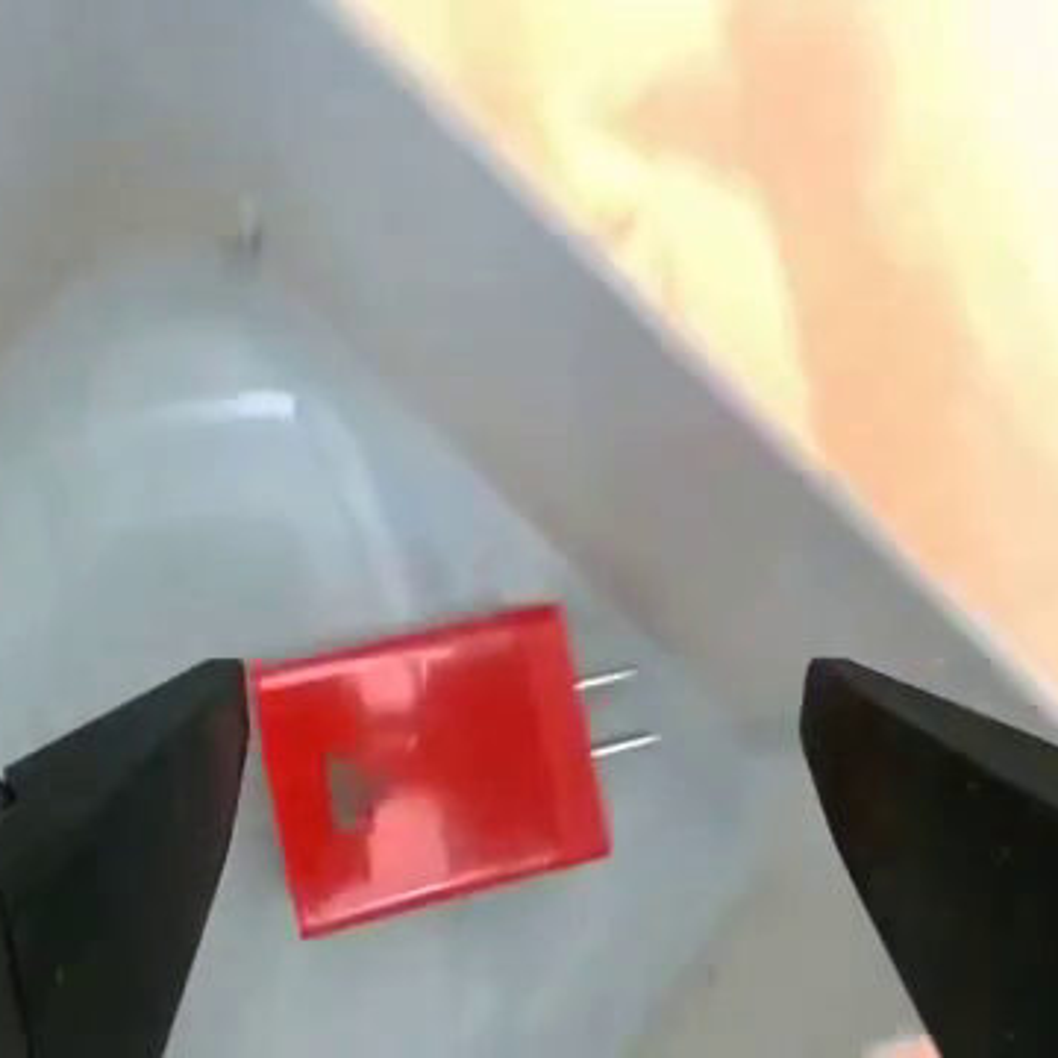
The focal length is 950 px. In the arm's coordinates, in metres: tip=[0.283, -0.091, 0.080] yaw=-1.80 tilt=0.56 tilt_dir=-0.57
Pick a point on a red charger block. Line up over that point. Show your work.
Red charger block: pixel (421, 730)
Going straight down, the gripper lands at: (432, 694)
Gap right in the image ≈ -0.003 m
Gap up in the image ≈ -0.007 m
Image right, in the arm's axes = (cos(yaw), sin(yaw)) = (cos(-1.80), sin(-1.80)) = (-0.227, -0.974)
Image up, in the arm's axes = (-sin(yaw), cos(yaw)) = (0.974, -0.227)
Move = gap right * image right + gap up * image up = -0.003 * (-0.227, -0.974) + (-0.007) * (0.974, -0.227) = (-0.006, 0.005) m
Goal = tip + move = (0.283, -0.091) + (-0.006, 0.005) = (0.277, -0.086) m
Length of the move = sqrt((-0.006)^2 + 0.005^2) = 0.008 m
Lined up already (within 0.02 m)? 0.008 < 0.02, so yes
